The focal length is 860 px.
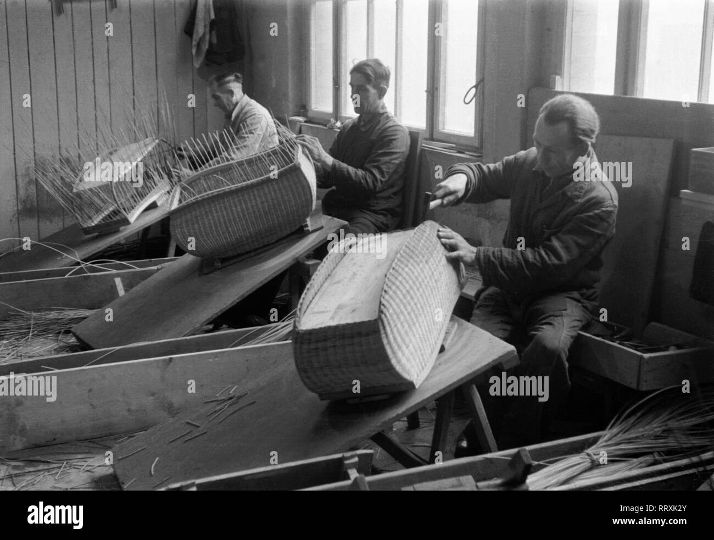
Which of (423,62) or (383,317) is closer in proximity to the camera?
(383,317)

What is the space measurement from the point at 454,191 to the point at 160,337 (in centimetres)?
137

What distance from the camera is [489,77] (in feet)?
14.3

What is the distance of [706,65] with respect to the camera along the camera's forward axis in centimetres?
324

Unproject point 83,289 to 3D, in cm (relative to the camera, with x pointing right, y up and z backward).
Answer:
(-143, -10, -448)

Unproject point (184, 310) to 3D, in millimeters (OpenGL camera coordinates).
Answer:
(-752, -177, -3740)

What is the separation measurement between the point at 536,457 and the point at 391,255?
87 centimetres

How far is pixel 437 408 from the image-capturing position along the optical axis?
2898 millimetres

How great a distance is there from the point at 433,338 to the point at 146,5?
17.3ft

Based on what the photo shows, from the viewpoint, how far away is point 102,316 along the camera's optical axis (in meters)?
3.93

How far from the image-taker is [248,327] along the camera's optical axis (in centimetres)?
425

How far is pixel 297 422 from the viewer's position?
2646 mm

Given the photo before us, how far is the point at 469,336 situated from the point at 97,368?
1.35 meters

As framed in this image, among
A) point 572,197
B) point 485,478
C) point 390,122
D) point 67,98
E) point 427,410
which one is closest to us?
point 485,478

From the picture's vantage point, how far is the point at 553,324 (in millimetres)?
3109

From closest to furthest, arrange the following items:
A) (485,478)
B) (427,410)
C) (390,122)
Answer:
(485,478), (427,410), (390,122)

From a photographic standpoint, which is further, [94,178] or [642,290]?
[94,178]

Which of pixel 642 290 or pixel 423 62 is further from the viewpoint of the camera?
pixel 423 62

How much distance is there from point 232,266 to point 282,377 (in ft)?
3.56

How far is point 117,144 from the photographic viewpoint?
6.40 metres

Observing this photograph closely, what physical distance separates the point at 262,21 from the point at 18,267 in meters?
2.97

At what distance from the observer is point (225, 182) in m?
3.97

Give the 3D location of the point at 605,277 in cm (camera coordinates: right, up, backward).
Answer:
(105, -3, -364)
